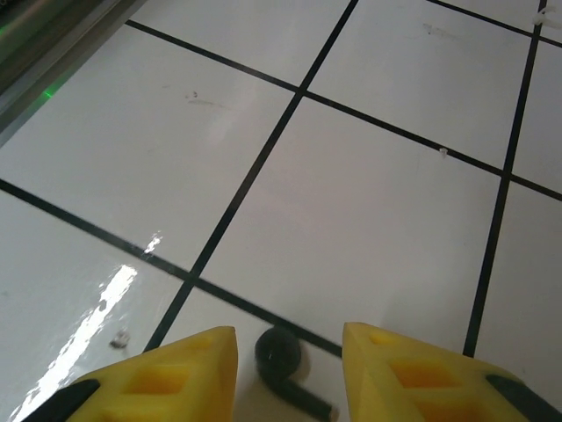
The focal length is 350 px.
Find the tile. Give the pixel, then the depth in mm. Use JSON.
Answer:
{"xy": [378, 229], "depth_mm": 139}

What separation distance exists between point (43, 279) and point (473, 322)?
6.15 inches

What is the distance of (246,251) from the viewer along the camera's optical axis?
0.131 metres

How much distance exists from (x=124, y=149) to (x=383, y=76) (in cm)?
12.7

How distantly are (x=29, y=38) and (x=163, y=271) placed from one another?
0.127 m

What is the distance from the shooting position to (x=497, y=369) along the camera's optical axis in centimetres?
6.4

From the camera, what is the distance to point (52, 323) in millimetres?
117

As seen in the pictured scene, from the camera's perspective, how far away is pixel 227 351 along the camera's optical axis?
0.267ft

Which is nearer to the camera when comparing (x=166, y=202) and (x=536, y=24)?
(x=166, y=202)

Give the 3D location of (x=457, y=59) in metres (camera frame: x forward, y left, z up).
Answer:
(0.181, -0.093, 0.082)

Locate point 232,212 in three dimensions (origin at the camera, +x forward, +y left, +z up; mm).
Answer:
(138, 19, 1)

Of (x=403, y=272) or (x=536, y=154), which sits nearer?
(x=403, y=272)

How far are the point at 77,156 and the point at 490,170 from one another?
0.586 feet

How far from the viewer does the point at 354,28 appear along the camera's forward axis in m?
0.185

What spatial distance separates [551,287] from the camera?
0.134m

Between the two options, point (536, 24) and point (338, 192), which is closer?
point (338, 192)

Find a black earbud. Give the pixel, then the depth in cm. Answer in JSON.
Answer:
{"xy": [280, 354], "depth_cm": 11.3}

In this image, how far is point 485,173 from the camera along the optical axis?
15.3 cm

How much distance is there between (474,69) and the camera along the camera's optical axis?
7.03 inches
